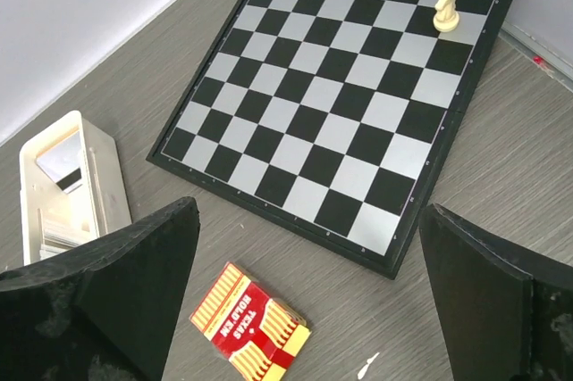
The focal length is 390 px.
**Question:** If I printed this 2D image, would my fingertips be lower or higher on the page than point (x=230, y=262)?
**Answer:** Higher

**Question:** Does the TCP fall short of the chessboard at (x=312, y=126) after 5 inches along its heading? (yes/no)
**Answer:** Yes

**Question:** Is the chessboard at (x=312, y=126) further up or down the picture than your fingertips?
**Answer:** Up

